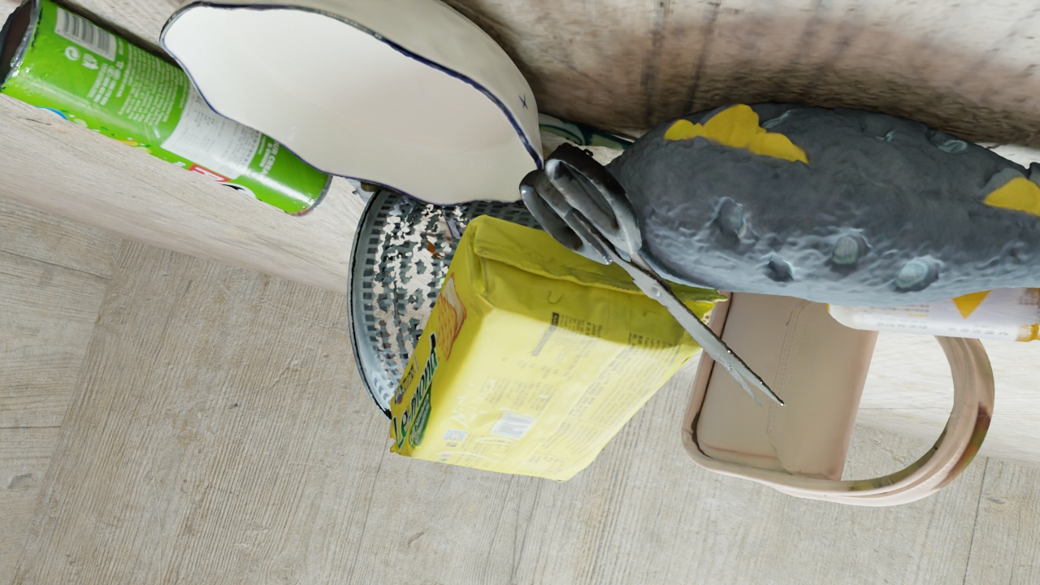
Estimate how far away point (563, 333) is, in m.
0.471
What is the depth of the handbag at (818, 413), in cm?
55.7
